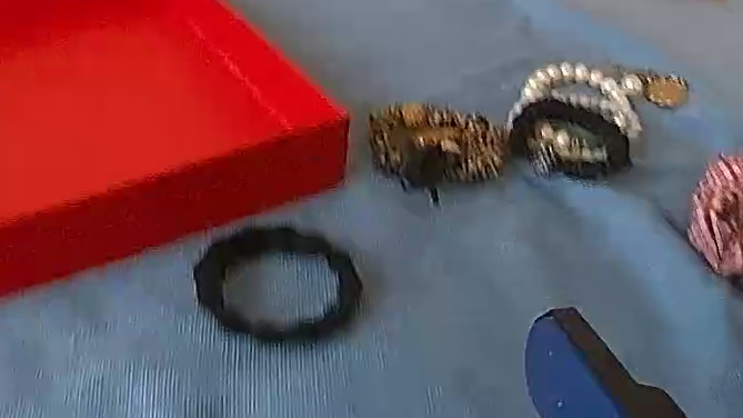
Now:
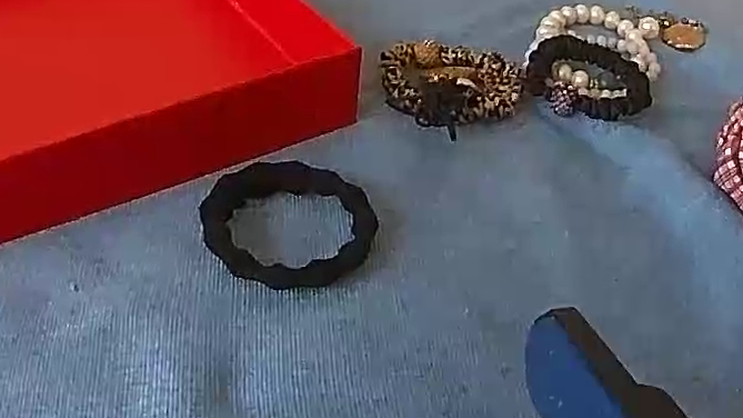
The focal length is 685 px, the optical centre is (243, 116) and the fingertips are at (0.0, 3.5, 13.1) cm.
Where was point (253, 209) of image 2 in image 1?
[244, 270]
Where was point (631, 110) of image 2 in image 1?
[610, 170]
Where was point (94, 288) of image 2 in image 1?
[94, 342]
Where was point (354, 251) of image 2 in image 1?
[340, 311]
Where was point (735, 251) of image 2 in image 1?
[708, 307]
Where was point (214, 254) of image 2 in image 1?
[208, 311]
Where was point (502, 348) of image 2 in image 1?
[480, 404]
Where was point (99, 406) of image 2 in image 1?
out of view
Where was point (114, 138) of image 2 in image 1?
[114, 198]
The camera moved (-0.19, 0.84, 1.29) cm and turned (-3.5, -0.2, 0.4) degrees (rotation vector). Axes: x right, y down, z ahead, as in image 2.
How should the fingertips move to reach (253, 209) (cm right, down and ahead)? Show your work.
In image 1: (244, 270)
Lens distortion: too large to triangulate
Estimated depth ~ 23.9 cm
Right of the camera = (x - centre x) * depth / focal length = (253 - 243) * 23.9 / 685 = 0.3 cm
Down from the camera = (y - centre y) * depth / focal length = (209 - 116) * 23.9 / 685 = 3.2 cm
Offset = (right, down, depth) - fingertips = (0.3, 3.2, 23.9) - (0.0, 3.5, 13.1) = (0.3, -0.3, 10.8) cm
Between the fingers? no
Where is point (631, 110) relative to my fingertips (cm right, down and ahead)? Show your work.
In image 1: (610, 170)
Lens distortion: too large to triangulate
Estimated depth ~ 24.9 cm
Right of the camera ~ 16.0 cm
Down from the camera ~ -0.2 cm
Offset = (right, down, depth) - fingertips = (16.0, -0.2, 24.9) - (0.0, 3.5, 13.1) = (16.0, -3.7, 11.8) cm
Between the fingers? no
